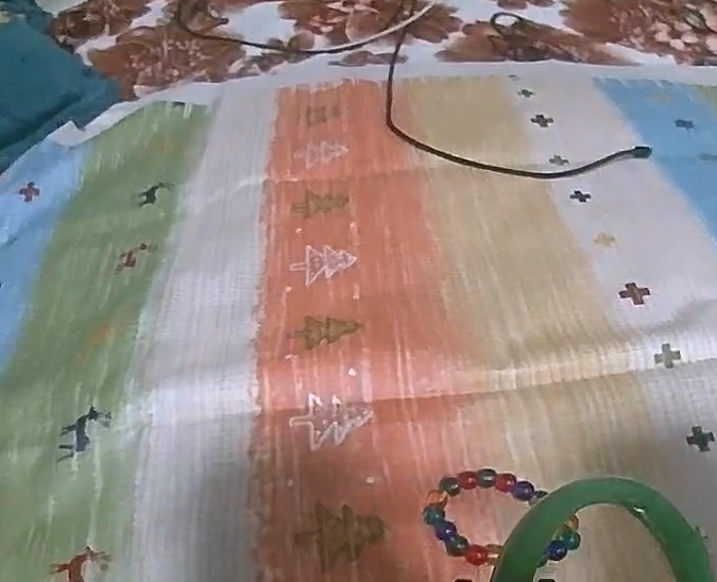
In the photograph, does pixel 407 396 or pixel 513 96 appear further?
pixel 513 96

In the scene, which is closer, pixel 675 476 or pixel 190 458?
pixel 675 476

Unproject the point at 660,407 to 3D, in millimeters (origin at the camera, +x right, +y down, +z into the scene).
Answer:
(161, 59, 320)

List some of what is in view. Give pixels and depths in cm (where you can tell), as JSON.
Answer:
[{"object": "striped cloth", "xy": [173, 382], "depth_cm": 36.4}, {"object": "black cable", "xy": [538, 174]}, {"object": "multicolour bead bracelet", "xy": [481, 515]}]

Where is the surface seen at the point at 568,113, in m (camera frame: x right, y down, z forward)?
(0.185, -0.172, 0.573)

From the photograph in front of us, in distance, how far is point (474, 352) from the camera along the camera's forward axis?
0.36 metres

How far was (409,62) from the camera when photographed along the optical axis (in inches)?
26.72

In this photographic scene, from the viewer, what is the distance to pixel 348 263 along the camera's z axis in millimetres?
432

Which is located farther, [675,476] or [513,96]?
[513,96]

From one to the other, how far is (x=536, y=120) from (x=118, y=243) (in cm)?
36.5

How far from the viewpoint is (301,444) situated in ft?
1.07

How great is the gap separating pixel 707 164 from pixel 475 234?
0.24 metres

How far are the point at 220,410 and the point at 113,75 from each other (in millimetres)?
553

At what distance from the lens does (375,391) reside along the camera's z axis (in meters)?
0.35

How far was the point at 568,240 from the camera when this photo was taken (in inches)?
17.07

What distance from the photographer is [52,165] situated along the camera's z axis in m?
0.58

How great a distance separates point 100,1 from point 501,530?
942 mm

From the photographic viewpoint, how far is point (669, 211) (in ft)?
1.48
